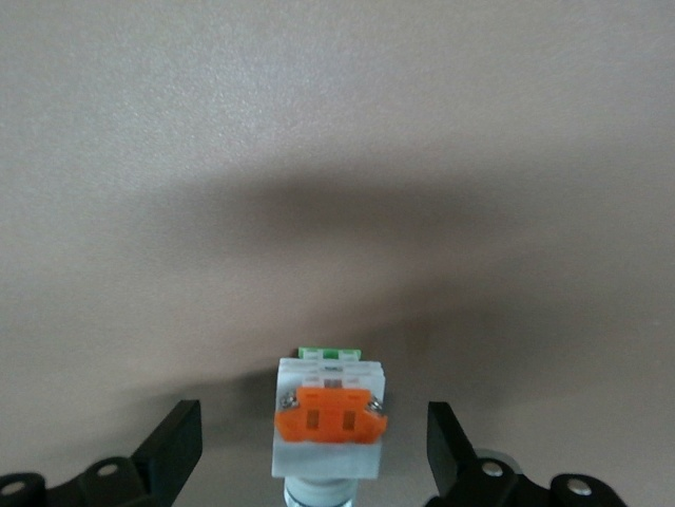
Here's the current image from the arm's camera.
Measured at the fingertips, my distance to the orange-faced grey button at 329,433 is 0.03 meters.
